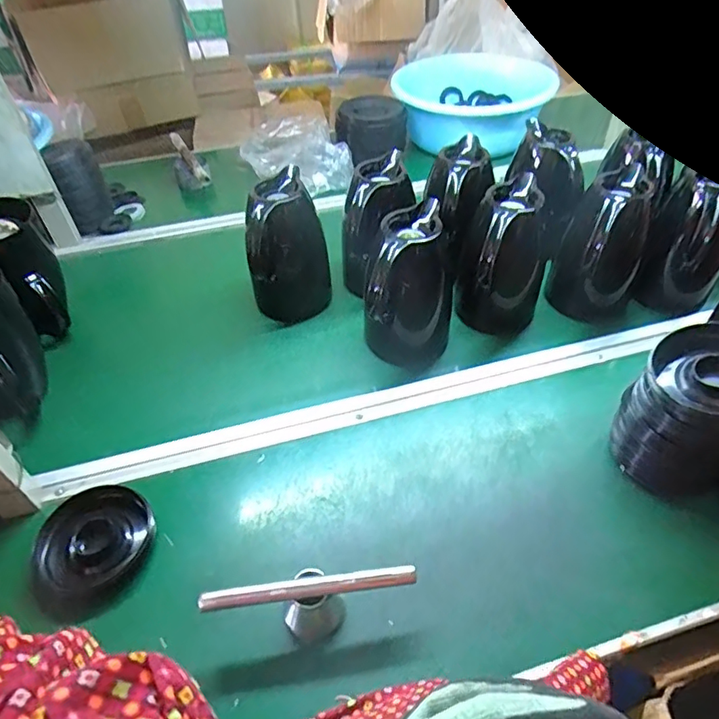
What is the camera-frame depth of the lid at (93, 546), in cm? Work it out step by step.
Edge pixels: (86, 489), (86, 619)
True size parallel to the image plane ≈ 14.2 cm
Size in the image = 619 − 489 = 130 px
Focal length ≈ 520 px
Depth = focal length × true size ÷ size in the image = 520 × 14.2 ÷ 130 = 56.8 cm
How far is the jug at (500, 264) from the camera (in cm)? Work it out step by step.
Edge pixels: (522, 171), (486, 334)
True size parallel to the image plane ≈ 24.4 cm
Size in the image = √((522 − 486)² + (334 − 171)²) = 167 px
Depth = focal length × true size ÷ size in the image = 520 × 24.4 ÷ 167 = 76.0 cm
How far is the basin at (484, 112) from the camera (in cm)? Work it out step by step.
Edge pixels: (389, 82), (557, 91)
True size parallel to the image plane ≈ 40.9 cm
Size in the image = √((557 − 389)² + (91 − 82)²) = 168 px
Depth = focal length × true size ÷ size in the image = 520 × 40.9 ÷ 168 = 126.6 cm
